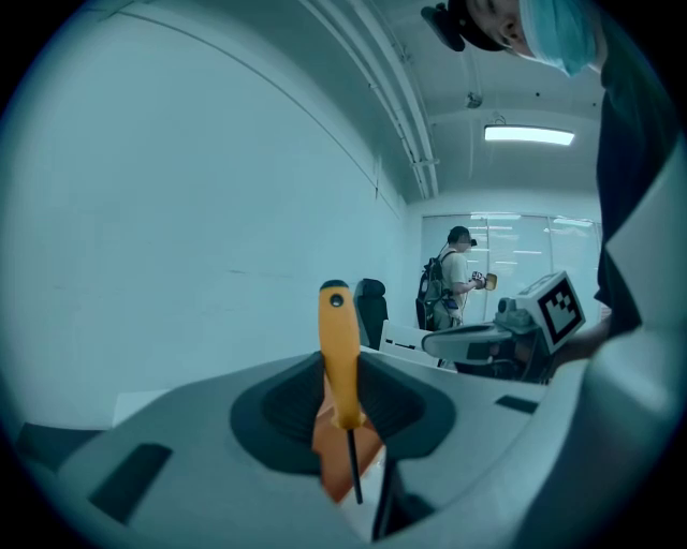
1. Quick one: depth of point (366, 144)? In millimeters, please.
1466mm
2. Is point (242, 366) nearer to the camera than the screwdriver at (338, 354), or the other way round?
The screwdriver at (338, 354)
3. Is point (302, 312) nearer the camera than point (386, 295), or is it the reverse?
Point (302, 312)
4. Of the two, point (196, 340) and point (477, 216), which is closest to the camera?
Point (196, 340)
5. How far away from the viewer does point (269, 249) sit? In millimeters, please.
722mm
